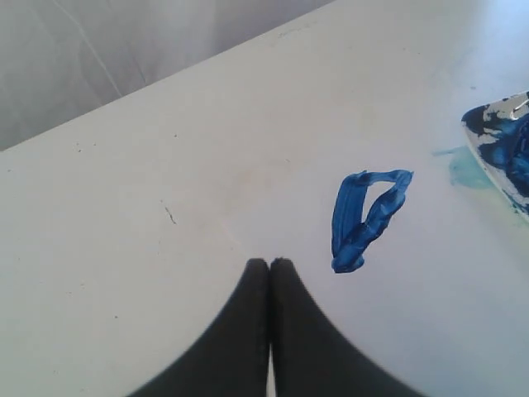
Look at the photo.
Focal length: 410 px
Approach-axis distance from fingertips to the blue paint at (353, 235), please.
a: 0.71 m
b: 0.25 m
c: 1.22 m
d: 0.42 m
b
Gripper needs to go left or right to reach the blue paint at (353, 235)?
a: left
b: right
b
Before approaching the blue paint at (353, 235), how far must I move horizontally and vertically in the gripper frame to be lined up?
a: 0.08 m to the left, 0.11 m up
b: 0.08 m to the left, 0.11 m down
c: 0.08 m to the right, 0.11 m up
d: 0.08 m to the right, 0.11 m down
d
